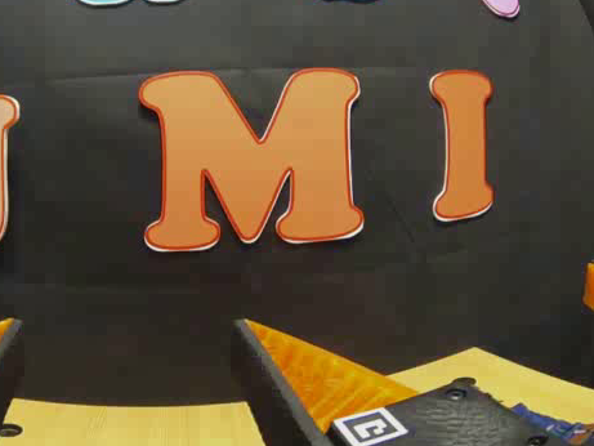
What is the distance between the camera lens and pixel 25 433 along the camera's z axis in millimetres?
570

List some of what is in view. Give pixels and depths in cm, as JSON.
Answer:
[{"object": "black cloth wall", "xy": [205, 293], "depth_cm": 70.8}]

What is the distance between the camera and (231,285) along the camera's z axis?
2.360 ft

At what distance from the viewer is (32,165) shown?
1.846 feet

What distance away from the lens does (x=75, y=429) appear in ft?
2.05

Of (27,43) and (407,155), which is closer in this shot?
(27,43)

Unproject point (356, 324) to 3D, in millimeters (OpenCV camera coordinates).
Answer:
(126, 218, 776)

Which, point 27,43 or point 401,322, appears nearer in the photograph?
point 27,43

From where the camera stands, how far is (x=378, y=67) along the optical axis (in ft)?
2.29

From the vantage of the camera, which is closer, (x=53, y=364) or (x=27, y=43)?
(x=27, y=43)

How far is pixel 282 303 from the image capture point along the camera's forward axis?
0.76 m

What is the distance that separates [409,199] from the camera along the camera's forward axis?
2.476 feet

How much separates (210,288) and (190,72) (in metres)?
0.42

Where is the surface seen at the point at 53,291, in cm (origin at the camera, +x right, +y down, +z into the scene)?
(-40.7, 15.4, 62.2)

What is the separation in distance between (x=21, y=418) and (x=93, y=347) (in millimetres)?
248

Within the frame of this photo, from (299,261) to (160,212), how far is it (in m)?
0.27

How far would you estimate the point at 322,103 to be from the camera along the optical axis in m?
0.68

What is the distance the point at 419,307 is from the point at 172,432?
539 mm
